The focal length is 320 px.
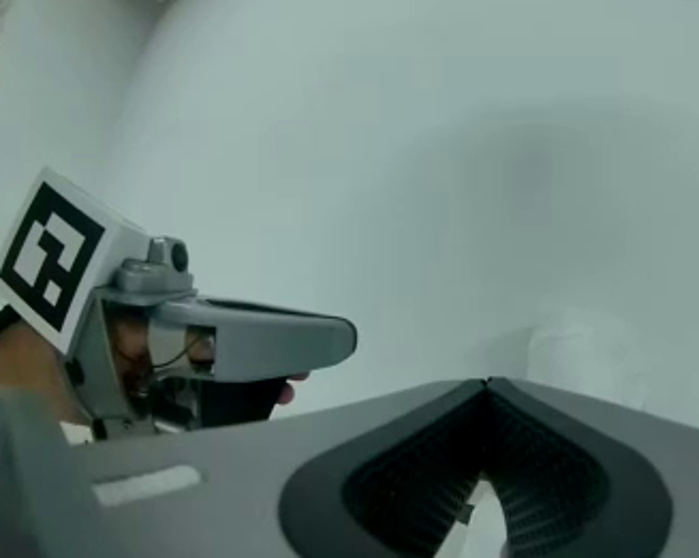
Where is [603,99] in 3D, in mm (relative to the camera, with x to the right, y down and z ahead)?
(238, -178, 216)

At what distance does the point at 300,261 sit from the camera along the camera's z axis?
479mm

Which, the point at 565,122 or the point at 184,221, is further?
the point at 184,221

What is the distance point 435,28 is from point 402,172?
21.7cm

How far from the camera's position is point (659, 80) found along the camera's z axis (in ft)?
0.574

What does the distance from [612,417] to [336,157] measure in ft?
1.456

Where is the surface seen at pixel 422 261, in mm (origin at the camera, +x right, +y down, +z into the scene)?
(77, -18, 348)

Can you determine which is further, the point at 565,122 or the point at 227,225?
the point at 227,225

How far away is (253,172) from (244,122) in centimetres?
13.4

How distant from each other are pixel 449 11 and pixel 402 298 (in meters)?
0.393

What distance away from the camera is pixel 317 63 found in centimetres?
50.7

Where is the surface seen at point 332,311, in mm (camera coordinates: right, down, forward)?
(-22, 40, 432)

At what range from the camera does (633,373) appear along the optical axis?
0.207m

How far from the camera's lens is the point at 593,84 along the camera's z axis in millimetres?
222

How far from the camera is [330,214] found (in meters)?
0.445

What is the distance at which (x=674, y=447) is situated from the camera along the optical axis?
0.047 meters

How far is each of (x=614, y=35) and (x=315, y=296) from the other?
490 millimetres

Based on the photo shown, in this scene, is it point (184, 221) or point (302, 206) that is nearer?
point (302, 206)

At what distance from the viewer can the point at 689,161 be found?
0.541ft

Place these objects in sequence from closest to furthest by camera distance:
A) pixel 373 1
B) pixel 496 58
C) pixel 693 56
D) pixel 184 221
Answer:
pixel 693 56, pixel 496 58, pixel 373 1, pixel 184 221

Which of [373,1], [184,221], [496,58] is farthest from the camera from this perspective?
[184,221]

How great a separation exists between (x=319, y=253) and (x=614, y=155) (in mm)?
376

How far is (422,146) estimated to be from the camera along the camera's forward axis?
35.5 centimetres
